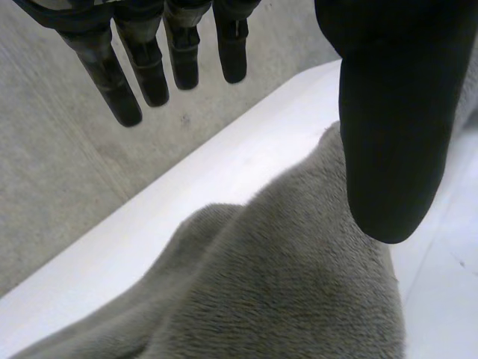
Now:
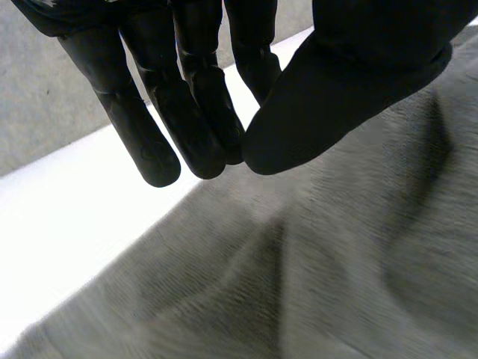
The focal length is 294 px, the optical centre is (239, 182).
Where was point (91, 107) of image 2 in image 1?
[39, 237]
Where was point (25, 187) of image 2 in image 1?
out of view
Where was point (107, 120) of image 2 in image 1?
[60, 246]
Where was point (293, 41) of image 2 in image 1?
[245, 120]
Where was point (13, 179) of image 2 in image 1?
out of view
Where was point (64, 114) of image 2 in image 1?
[6, 253]
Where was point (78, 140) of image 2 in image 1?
[27, 280]
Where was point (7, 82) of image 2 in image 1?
out of view
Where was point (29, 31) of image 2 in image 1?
out of view
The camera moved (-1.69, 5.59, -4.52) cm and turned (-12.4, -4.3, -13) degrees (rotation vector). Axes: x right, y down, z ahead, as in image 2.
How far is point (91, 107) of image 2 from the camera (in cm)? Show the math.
Same point in image 1: (39, 237)
Lens distortion: small
Corrected for the turn = (39, 237) rotated by (12.4, 4.3, 13) degrees = (70, 131)
Parallax in y = 131 − 107 = 24 px
Pixels from centre = 131 − 182 = -51 px
Depth = (focal length × move down − pixels from centre × move ahead) / parallax = (294 × 5.59 − (-51) × (-4.52)) / 24 = (1643.46 − 230.52) / 24 = 1412.94 / 24 = 58.9 cm
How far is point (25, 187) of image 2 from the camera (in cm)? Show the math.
Same point in image 1: out of view, so can't triangulate
Estimated depth ≈ 45.2 cm
